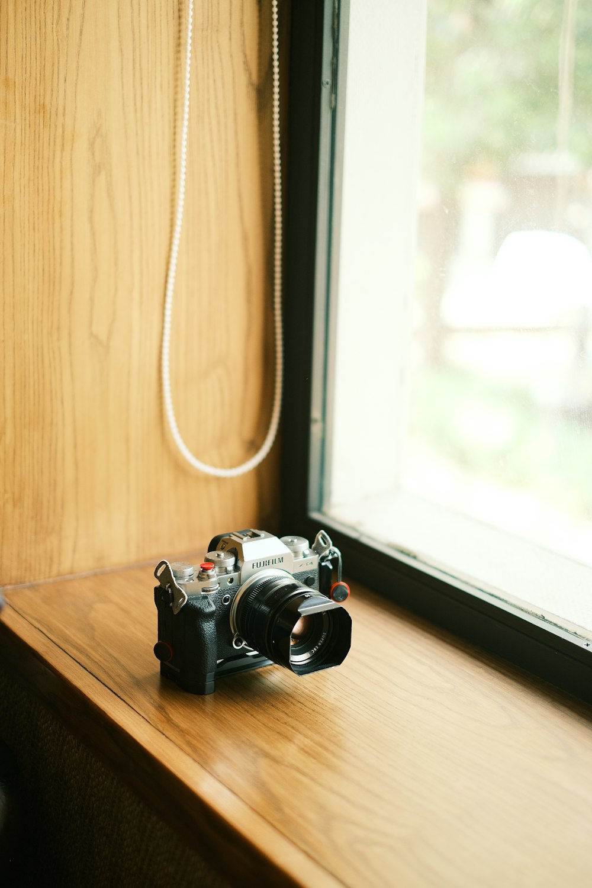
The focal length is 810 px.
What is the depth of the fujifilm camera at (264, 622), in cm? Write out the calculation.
Opposite edges: (157, 619), (351, 619)
True size ≈ 21.2 cm
Apparent size = 351 − 157 = 194 px
Depth = focal length × true size / apparent size = 810 × 21.2 / 194 = 88.5 cm
